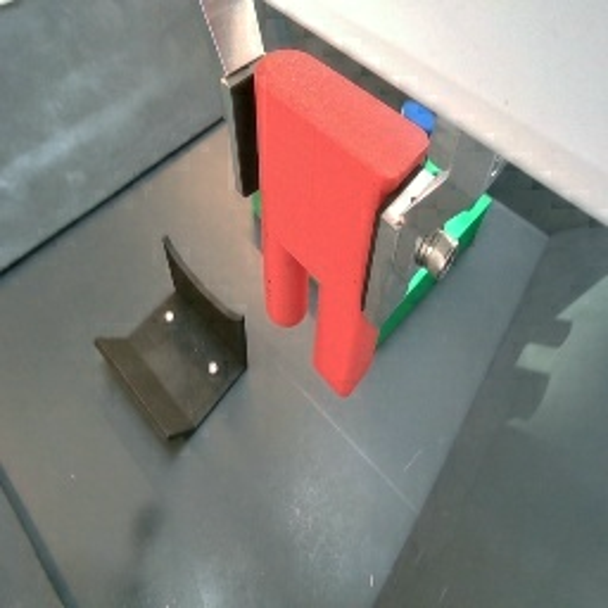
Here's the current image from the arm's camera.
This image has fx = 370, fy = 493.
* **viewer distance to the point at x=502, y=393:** 15 inches
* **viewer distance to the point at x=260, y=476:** 14 inches
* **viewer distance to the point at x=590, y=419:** 12 inches
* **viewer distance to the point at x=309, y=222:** 5 inches
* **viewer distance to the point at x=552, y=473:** 12 inches
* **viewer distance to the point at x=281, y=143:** 5 inches
